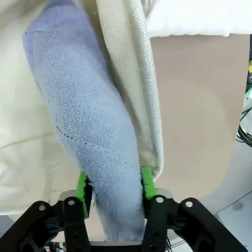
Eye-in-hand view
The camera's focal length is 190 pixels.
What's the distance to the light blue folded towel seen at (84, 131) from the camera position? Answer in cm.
12.3cm.
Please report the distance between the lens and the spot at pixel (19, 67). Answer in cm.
21.4cm.
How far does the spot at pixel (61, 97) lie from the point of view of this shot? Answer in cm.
12.9cm.
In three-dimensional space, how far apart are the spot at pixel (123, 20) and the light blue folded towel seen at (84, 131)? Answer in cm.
8.1cm.
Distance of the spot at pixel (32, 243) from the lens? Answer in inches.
3.0in.
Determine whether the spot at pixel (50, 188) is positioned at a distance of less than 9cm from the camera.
No.
